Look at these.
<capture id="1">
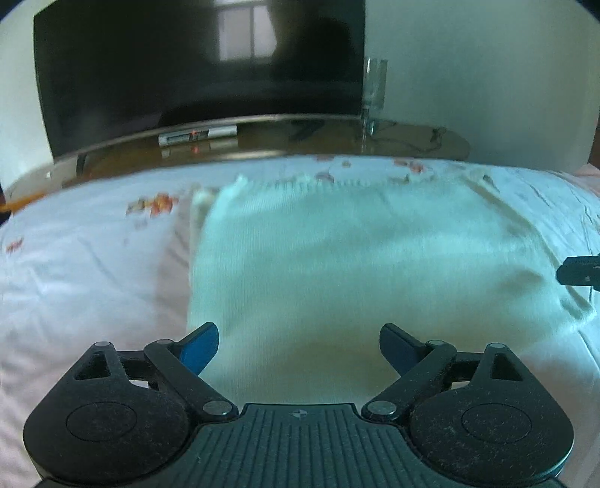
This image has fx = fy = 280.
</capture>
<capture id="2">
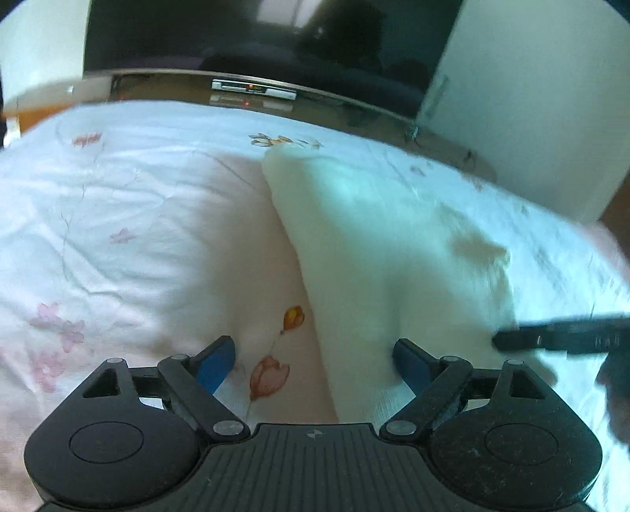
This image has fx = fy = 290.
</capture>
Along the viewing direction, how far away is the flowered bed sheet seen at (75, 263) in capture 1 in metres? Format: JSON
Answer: {"result_m": 0.243}
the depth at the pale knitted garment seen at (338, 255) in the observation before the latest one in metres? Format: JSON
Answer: {"result_m": 0.256}
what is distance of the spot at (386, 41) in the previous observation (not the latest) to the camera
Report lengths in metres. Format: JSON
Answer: {"result_m": 0.814}
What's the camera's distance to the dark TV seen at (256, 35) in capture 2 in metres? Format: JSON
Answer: {"result_m": 0.639}
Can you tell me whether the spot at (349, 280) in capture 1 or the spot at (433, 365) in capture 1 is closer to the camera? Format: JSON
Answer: {"result": "spot at (433, 365) in capture 1"}
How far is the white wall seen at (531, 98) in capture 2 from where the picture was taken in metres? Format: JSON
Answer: {"result_m": 0.938}
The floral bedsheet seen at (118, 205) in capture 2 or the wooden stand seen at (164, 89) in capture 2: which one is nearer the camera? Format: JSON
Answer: {"result": "floral bedsheet"}
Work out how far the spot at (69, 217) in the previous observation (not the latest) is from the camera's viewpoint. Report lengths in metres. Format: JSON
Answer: {"result_m": 0.319}
